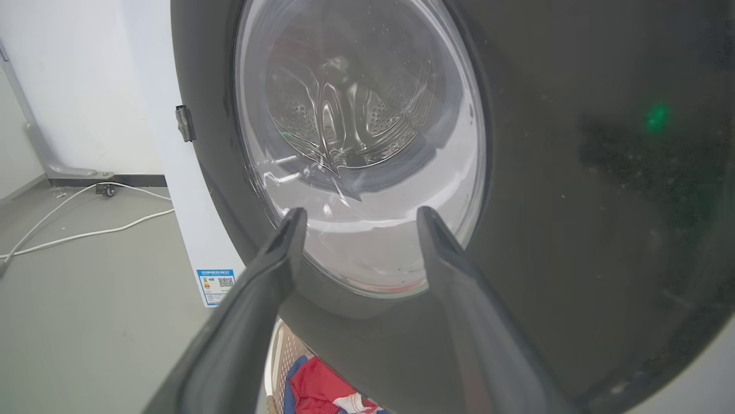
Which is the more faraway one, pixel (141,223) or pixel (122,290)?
pixel (141,223)
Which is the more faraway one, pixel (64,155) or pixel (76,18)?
pixel (64,155)
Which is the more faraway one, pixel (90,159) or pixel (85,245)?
pixel (90,159)
